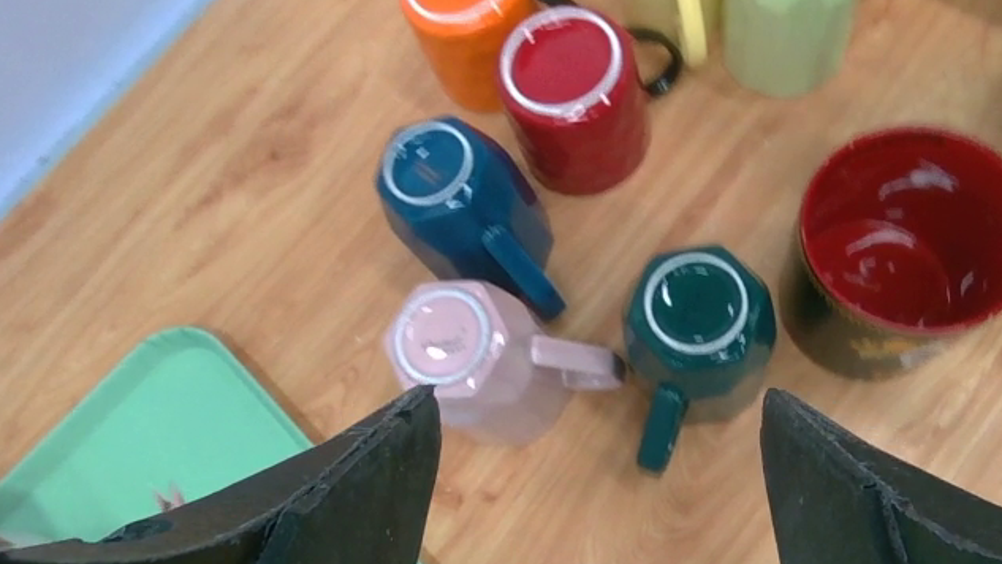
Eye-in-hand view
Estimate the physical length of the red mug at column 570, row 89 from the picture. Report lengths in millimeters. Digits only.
112
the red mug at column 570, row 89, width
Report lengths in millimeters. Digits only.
78
